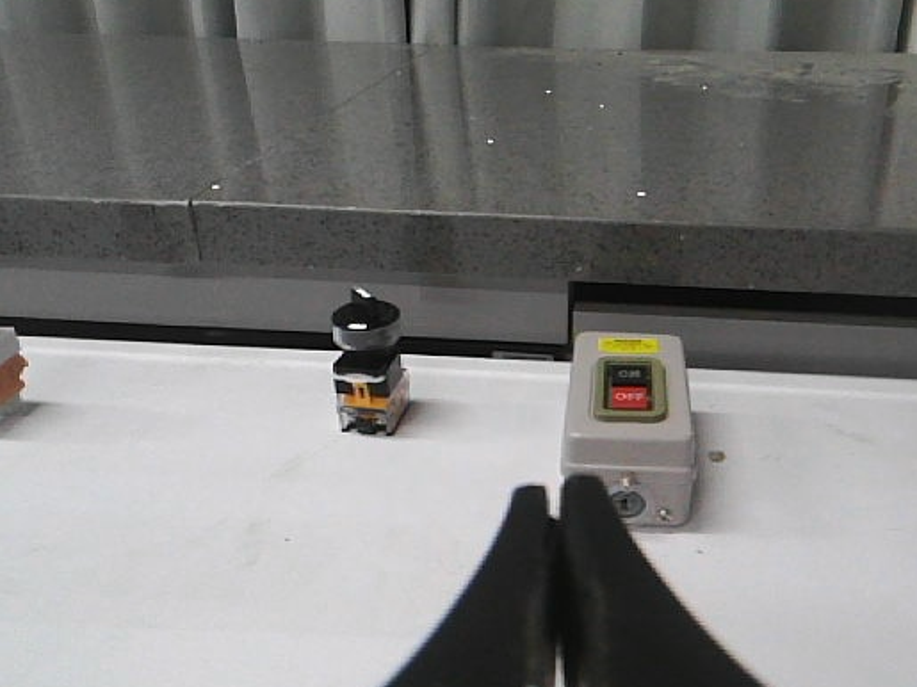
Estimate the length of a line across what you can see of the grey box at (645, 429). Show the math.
Real size ≈ 5.6 cm
Opposite edges: (563, 429), (693, 429)
Apparent size = 693 − 563 = 130 px
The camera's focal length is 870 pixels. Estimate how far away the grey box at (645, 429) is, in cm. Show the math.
Distance from the camera = focal length × real size ÷ apparent size = 870 × 5.6 ÷ 130 = 37.5 cm
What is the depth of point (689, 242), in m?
0.488
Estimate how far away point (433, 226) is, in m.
0.502
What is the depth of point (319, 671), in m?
0.325
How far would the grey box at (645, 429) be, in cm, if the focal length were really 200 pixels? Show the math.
Distance from the camera = focal length × real size ÷ apparent size = 200 × 5.6 ÷ 130 = 8.6 cm
